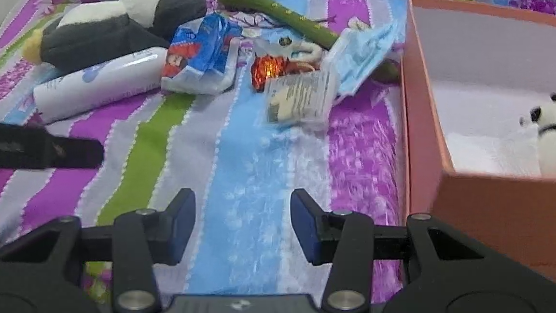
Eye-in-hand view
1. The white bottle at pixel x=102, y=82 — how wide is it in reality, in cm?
About 5.8 centimeters
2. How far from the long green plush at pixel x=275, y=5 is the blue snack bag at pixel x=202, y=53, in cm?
About 22.2 centimeters
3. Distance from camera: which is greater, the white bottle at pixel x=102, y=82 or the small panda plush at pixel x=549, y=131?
The white bottle
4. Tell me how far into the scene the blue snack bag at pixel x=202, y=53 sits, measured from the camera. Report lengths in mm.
About 474 millimeters
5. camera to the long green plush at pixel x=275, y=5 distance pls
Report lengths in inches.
About 24.7 inches
